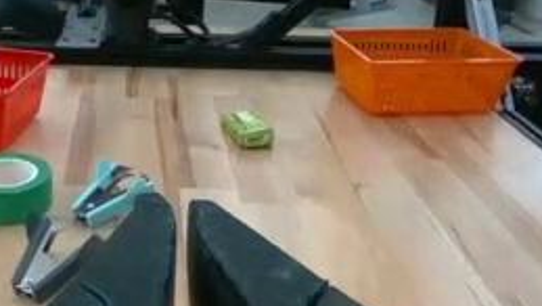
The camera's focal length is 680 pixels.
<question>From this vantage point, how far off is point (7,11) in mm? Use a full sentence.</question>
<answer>From the look of it, point (7,11) is 475 mm from the camera.</answer>
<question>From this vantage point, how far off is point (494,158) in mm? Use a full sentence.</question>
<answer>From the look of it, point (494,158) is 609 mm from the camera.</answer>
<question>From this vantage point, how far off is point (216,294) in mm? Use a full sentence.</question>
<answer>From the look of it, point (216,294) is 85 mm from the camera.</answer>
